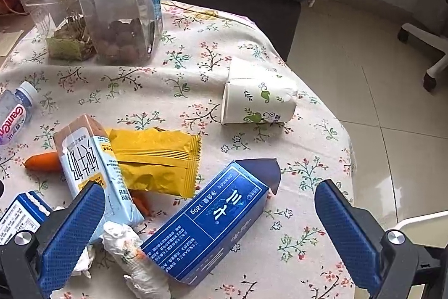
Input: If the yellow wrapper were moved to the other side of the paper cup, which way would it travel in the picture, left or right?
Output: right
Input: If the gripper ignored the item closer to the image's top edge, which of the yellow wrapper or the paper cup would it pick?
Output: the yellow wrapper
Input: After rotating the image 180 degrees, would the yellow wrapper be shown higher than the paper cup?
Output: yes
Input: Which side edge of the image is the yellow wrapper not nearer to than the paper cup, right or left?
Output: right
